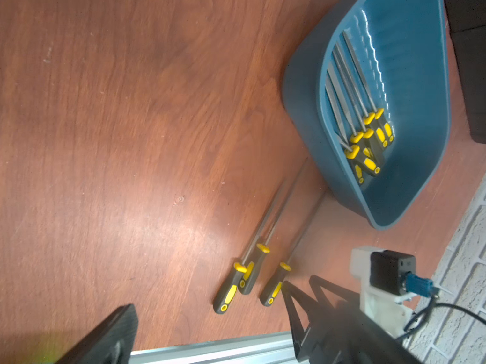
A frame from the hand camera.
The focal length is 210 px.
Question: In its own camera frame, must the tool tip rise or drop to point straight at the shallow teal-blue plastic storage box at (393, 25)?
Answer: up

Question: How far forward is the shallow teal-blue plastic storage box, measured from the fingertips along where the gripper points? Report lengths in cm. Leave out the unit.
Answer: 21.5

Question: Relative to the gripper, is the shallow teal-blue plastic storage box on the left? (Y/N)
Answer: N.

